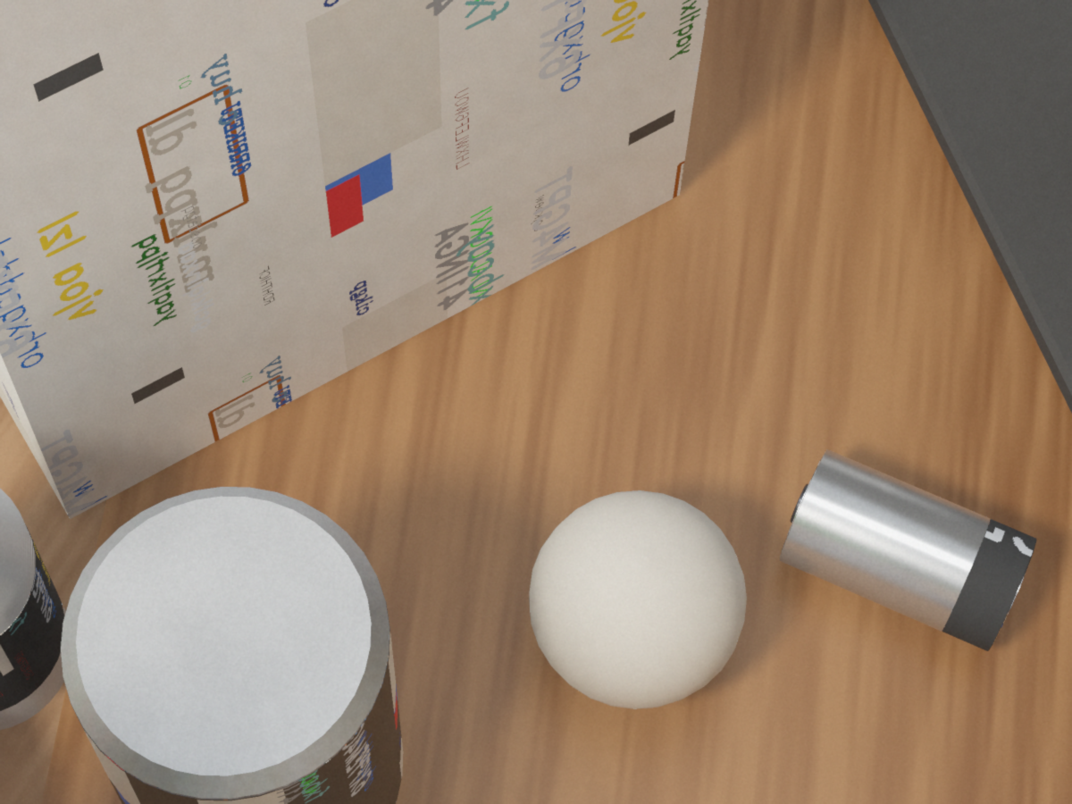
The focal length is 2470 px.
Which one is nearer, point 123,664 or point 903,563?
point 123,664

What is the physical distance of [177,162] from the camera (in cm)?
55.5

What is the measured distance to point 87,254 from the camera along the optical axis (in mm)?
567

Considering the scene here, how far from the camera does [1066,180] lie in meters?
0.720

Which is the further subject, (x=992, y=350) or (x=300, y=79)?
(x=992, y=350)

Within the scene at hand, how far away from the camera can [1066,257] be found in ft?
2.328

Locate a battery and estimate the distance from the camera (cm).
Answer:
(908, 549), 64.9 cm

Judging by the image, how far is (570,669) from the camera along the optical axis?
63.1cm

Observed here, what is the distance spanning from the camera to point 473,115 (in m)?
0.614

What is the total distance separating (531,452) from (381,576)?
0.055 metres

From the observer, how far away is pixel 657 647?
619mm

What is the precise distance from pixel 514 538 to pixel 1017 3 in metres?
0.227

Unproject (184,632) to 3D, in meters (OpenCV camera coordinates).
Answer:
(-0.079, 0.052, 0.554)

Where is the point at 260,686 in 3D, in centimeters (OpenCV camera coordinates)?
(-6.1, 6.3, 54.9)

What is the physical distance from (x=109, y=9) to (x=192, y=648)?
14.6 centimetres

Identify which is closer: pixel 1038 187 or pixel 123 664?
pixel 123 664

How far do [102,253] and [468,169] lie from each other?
0.359 ft

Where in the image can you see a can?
(235, 657)

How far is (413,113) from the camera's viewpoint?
59.6 centimetres
